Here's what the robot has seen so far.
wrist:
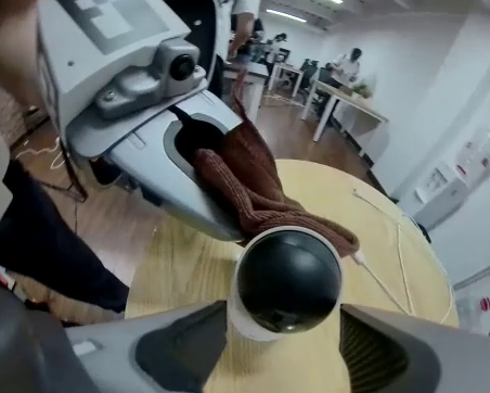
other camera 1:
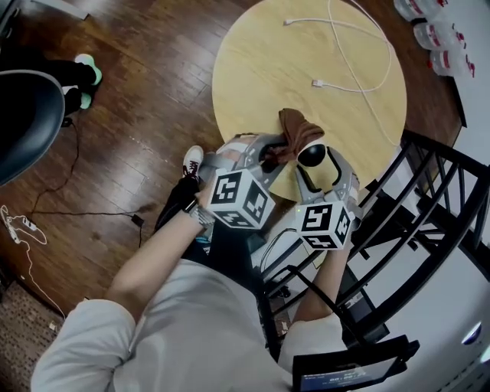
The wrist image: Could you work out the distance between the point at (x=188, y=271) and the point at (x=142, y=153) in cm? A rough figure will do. 13
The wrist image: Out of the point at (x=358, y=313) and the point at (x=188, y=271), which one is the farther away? point at (x=188, y=271)
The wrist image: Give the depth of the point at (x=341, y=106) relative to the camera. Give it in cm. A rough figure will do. 308
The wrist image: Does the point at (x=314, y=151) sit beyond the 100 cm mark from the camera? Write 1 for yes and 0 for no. 1
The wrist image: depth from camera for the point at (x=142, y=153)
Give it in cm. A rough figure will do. 12
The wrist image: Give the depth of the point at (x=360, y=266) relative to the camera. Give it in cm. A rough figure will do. 20
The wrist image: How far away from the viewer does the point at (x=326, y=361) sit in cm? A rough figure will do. 11
